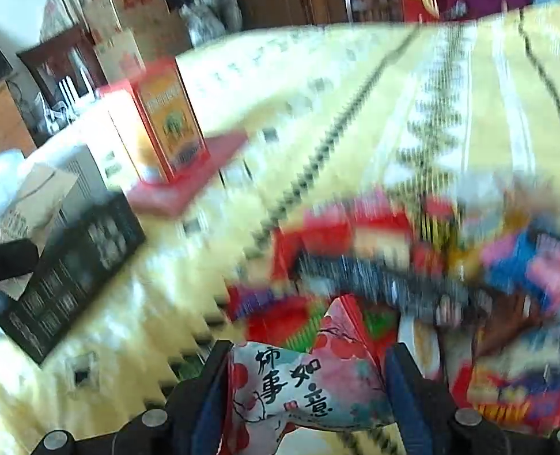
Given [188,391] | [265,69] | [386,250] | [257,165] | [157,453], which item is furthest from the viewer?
[265,69]

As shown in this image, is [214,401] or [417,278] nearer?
[214,401]

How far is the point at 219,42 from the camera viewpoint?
4.195 feet

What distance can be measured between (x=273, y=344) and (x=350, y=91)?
19.06 inches

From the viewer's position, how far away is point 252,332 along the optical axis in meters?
0.24

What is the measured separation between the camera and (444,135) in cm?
40.9

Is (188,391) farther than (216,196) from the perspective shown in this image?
No

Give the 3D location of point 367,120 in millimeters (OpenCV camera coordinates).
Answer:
(123, -157, 483)

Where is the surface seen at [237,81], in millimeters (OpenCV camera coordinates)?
(-102, -337, 765)

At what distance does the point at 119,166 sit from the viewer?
55.9 centimetres

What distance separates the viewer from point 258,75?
764 millimetres

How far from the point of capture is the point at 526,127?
37.7 cm

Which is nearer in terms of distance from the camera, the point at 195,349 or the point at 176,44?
the point at 195,349

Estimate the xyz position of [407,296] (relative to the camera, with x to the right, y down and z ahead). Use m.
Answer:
(0.074, 0.040, 0.195)

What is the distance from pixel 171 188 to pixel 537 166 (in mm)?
436

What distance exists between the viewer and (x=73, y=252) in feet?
0.99

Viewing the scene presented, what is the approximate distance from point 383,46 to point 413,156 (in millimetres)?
555

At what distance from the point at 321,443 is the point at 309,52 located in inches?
35.09

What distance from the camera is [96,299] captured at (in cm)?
32.8

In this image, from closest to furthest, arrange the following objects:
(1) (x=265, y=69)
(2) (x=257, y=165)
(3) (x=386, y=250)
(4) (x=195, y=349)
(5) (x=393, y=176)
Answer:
(3) (x=386, y=250)
(4) (x=195, y=349)
(5) (x=393, y=176)
(2) (x=257, y=165)
(1) (x=265, y=69)

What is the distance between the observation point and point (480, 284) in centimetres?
19.6

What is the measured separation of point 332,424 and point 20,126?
1664mm

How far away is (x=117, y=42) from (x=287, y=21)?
1276mm
